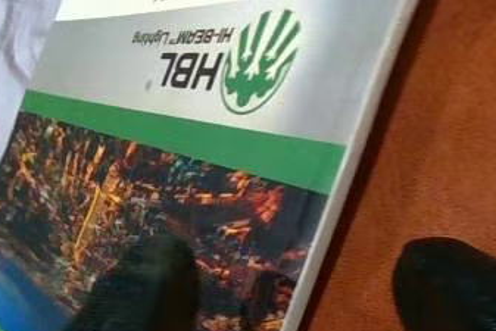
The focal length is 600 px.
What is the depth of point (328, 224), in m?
0.113
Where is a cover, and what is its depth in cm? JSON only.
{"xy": [199, 105], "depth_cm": 15.5}
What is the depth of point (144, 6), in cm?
19.5
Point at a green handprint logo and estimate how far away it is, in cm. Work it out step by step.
Pixel: (255, 72)
Endpoints: (231, 109), (287, 11)
Size in the image = √((287 - 231)² + (109 - 11)²) = 113 px
Real size ≈ 2.6 cm
Depth = focal length × real size / size in the image = 600 × 2.6 / 113 = 13.8 cm
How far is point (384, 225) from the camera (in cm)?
11.9
